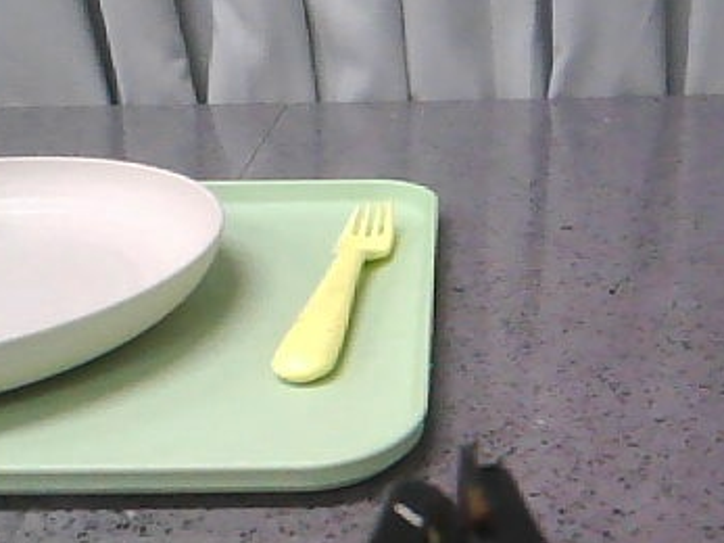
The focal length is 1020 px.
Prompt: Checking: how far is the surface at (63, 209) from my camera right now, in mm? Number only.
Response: 515

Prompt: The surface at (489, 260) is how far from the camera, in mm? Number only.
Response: 455

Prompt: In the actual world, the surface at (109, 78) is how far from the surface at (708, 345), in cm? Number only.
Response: 55.0

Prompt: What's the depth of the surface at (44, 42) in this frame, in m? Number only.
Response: 0.764

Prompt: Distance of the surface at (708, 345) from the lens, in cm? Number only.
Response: 36.6

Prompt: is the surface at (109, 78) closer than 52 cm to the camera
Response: No

